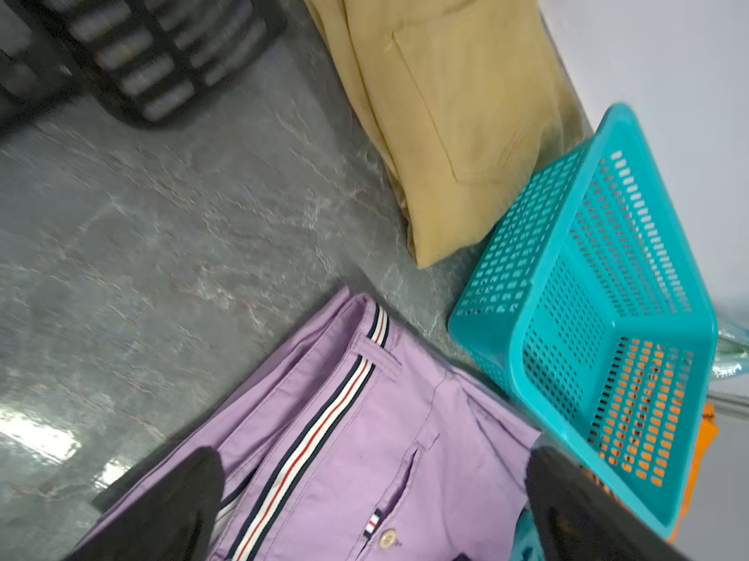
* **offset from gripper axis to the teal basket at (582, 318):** 29.2 centimetres right, then 14.8 centimetres down.
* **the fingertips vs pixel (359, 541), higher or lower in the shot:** Higher.
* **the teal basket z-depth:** 43.2 centimetres.
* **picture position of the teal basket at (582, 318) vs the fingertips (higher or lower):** Higher.
